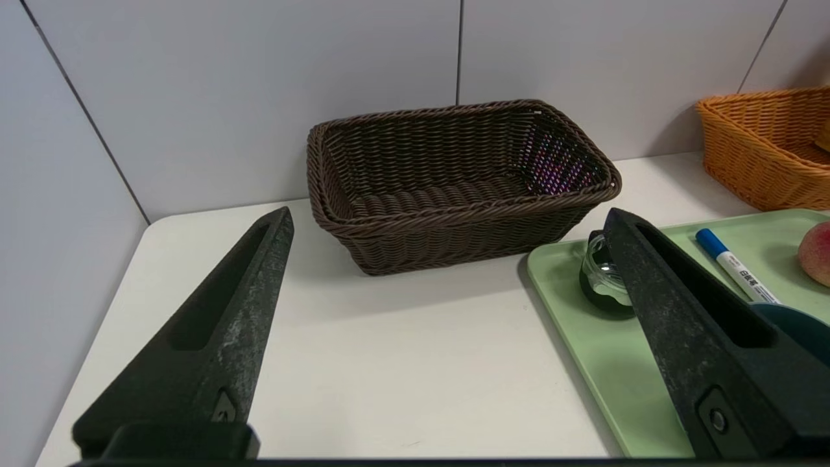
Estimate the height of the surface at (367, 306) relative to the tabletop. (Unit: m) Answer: Its height is 0.000m.
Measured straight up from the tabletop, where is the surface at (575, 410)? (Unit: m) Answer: It's 0.000m up.
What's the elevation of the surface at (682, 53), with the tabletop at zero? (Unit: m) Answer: Its height is 0.144m.
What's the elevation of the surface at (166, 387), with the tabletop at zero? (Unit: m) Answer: It's 0.262m up.
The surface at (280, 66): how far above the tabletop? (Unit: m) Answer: It's 0.171m up.
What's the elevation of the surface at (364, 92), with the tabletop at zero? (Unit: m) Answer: It's 0.133m up.
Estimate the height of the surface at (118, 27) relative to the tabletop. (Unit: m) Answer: Its height is 0.221m.
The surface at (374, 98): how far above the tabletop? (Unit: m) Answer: Its height is 0.125m.
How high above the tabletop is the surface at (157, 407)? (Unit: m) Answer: It's 0.262m up.
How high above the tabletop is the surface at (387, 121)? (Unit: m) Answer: It's 0.101m up.
